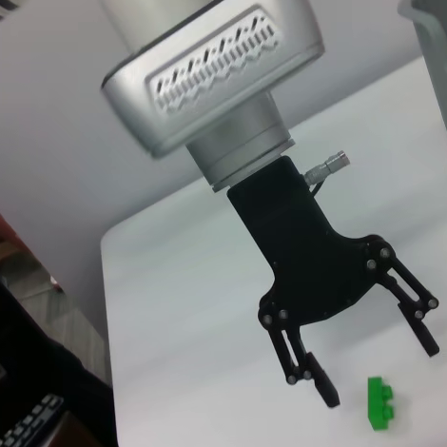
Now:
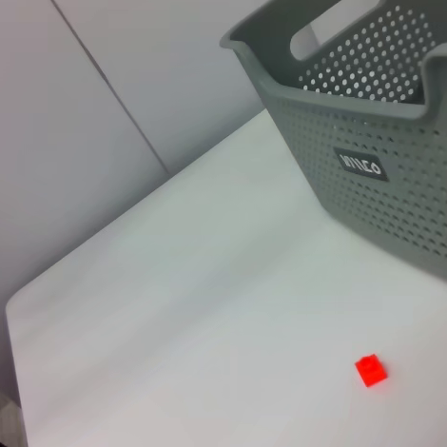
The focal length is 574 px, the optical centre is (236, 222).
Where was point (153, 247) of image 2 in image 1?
hidden
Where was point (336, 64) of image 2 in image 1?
out of view
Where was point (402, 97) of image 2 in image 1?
out of view
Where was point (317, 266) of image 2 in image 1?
out of view
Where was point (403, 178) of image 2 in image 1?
out of view
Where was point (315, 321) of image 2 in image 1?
out of view
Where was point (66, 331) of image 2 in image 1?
[161, 284]
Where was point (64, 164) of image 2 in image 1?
hidden
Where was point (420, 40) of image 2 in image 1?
out of view
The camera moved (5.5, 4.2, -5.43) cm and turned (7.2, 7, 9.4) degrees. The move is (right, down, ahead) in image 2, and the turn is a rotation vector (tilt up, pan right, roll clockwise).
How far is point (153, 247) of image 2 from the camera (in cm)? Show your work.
In image 1: hidden, so can't triangulate
Estimated depth ≈ 71.6 cm
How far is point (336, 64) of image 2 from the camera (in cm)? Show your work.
In image 1: out of view, so can't triangulate
Estimated depth ≈ 57.5 cm
